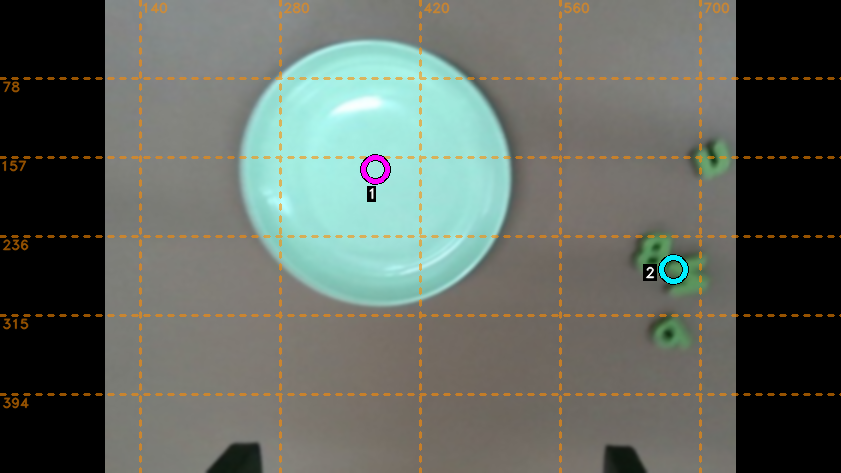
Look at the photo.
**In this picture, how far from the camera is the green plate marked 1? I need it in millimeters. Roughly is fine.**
453 mm

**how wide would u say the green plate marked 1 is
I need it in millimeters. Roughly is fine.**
201 mm

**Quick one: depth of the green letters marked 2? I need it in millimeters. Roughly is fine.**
482 mm

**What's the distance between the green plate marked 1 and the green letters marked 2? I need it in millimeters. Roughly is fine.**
256 mm

